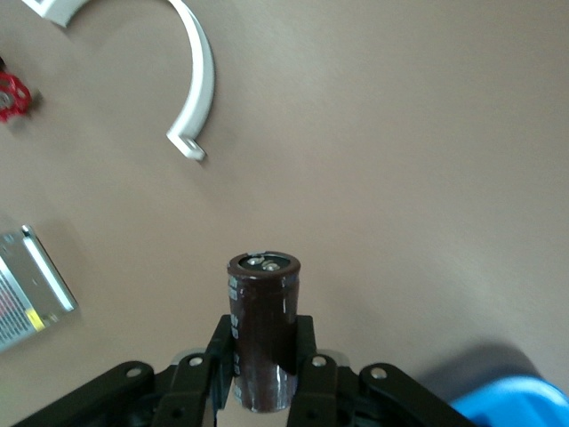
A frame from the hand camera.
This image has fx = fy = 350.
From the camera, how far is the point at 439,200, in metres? Approximately 0.287 metres.
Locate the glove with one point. I don't see a glove.
